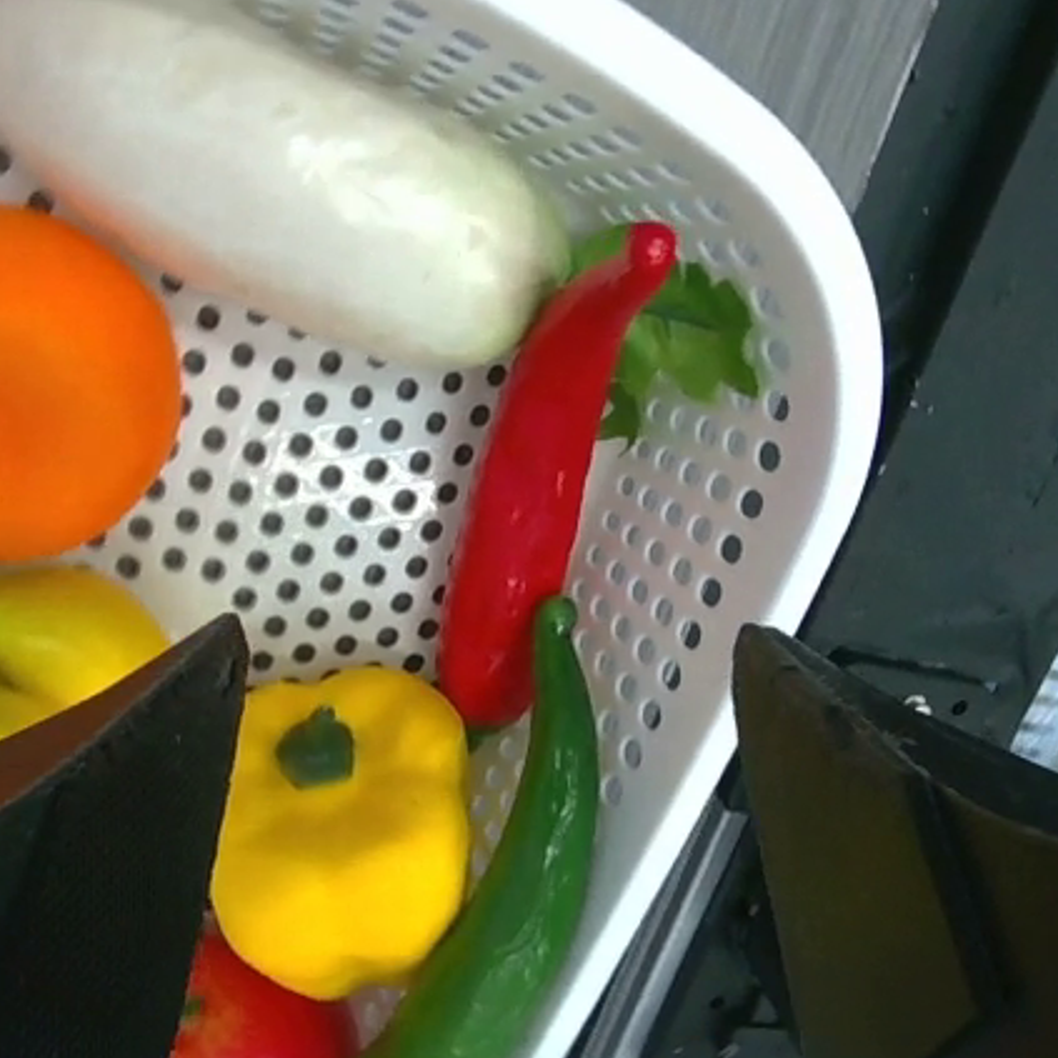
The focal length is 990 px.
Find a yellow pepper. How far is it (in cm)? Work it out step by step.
Pixel: (346, 834)
Edge pixels: (316, 996), (380, 669)
Size in the image = √((380 - 316)² + (996 - 669)²) = 333 px
Physical size ≈ 8.5 cm
Depth = focal length · physical size / size in the image = 990 · 8.5 / 333 = 25.3 cm
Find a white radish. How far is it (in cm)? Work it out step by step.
Pixel: (306, 191)
Edge pixels: (195, 285), (310, 58)
Size in the image = √((310 - 195)² + (285 - 58)²) = 254 px
Physical size ≈ 5.0 cm
Depth = focal length · physical size / size in the image = 990 · 5.0 / 254 = 19.5 cm
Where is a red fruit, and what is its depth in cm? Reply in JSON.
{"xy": [261, 1051], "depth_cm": 26.2}
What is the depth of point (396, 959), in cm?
24.4
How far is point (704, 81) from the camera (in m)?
0.17
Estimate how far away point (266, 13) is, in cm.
18.5
